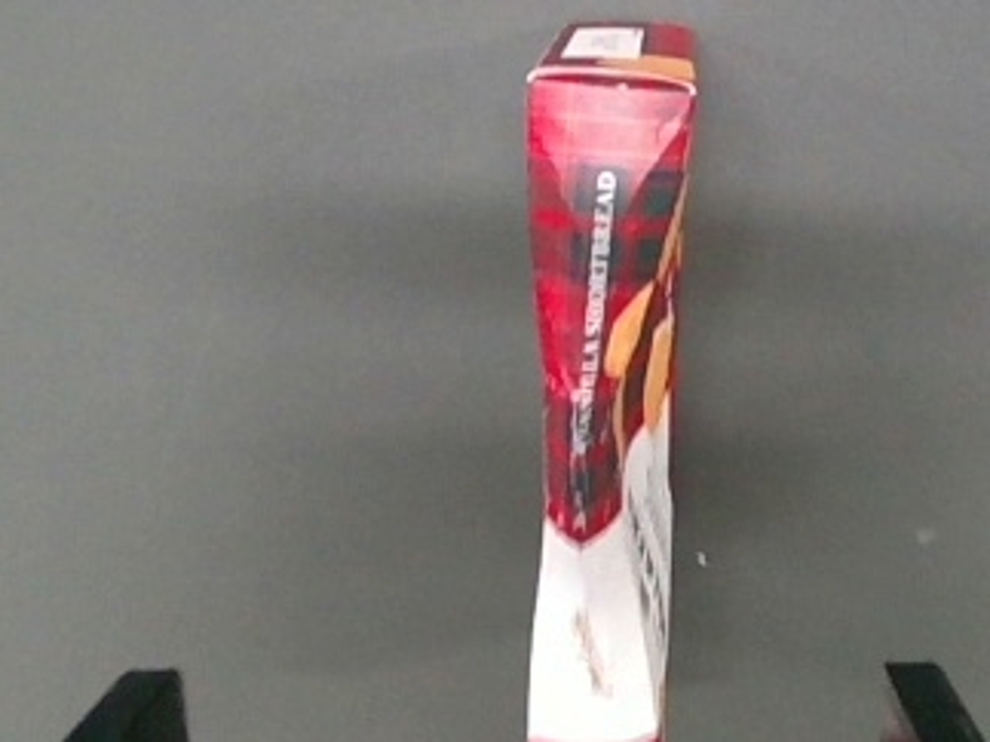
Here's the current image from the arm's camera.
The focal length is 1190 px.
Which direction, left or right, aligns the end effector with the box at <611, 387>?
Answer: Right for the box at <611, 387>.
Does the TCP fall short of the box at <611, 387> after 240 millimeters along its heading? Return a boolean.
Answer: false
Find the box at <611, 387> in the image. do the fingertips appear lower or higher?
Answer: In the image, the fingertips appear lower than the box at <611, 387>.
